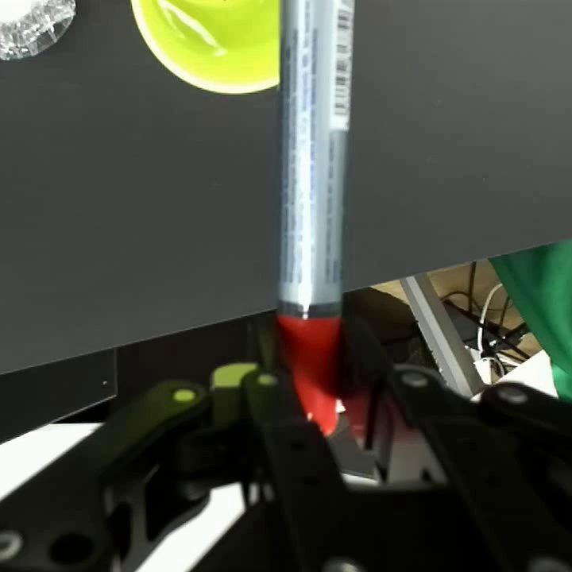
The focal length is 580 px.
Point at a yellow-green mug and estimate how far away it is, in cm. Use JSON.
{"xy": [211, 38], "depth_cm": 26.8}
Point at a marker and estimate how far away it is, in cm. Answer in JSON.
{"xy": [320, 72], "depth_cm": 14.2}
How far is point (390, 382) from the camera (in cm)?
12.8
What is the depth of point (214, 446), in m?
0.120
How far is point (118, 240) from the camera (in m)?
0.431
